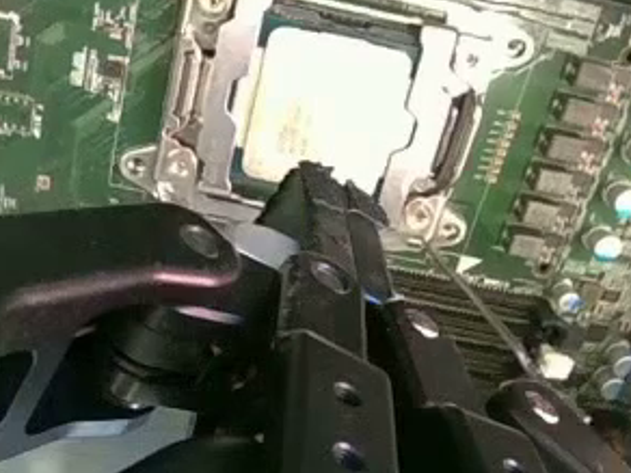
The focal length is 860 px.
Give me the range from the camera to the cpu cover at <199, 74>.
Somewhere near 22.8 centimetres.

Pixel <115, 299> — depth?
Its depth is about 9.7 centimetres.

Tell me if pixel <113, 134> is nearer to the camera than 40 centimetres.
yes

